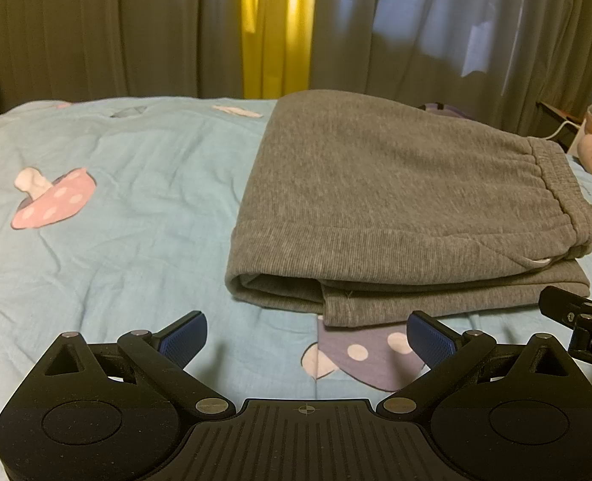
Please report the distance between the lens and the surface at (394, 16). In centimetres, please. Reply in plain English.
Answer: In this image, the depth of the surface at (394, 16) is roughly 81.8 centimetres.
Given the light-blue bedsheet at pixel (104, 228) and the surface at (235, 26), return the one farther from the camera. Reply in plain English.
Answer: Of the light-blue bedsheet at pixel (104, 228) and the surface at (235, 26), the more distant from the viewpoint is the surface at (235, 26).
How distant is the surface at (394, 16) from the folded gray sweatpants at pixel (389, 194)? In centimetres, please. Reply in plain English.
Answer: Straight-line distance, the folded gray sweatpants at pixel (389, 194) to the surface at (394, 16): 95.1 centimetres.
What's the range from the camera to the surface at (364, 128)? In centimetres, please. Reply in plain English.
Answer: Relative to the camera, the surface at (364, 128) sits at a depth of 27.1 centimetres.
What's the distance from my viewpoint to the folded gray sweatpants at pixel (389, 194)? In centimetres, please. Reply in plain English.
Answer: Relative to the camera, the folded gray sweatpants at pixel (389, 194) sits at a depth of 22.4 centimetres.
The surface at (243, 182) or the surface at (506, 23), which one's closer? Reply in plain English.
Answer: Looking at the surface at (506, 23) and the surface at (243, 182), the camera sits closer to the surface at (243, 182).
